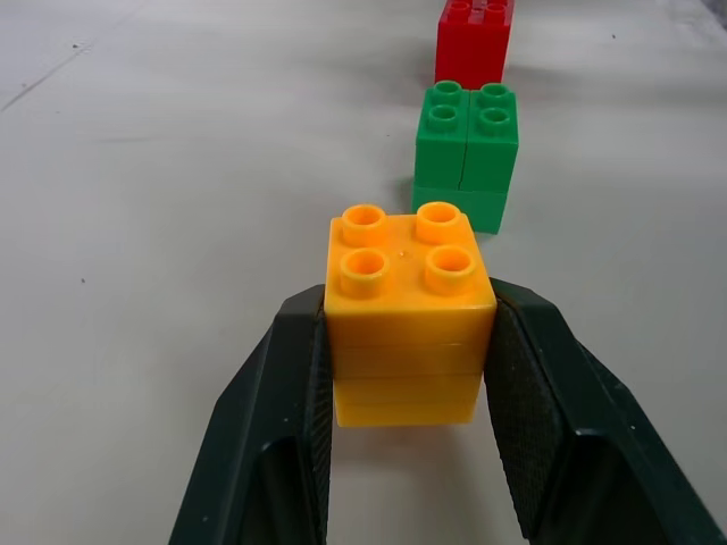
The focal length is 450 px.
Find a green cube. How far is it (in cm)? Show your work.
Position in the image: (443, 122)
Endpoints: (416, 132), (466, 136)
Apparent span = √((466 − 416)² + (136 − 132)²) = 50 px
Physical span ≈ 1.6 cm
Depth = focal length × physical span / apparent span = 450 × 1.6 / 50 = 14.4 cm
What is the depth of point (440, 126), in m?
0.144
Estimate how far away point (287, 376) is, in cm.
6.5
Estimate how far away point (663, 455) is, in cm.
5.8
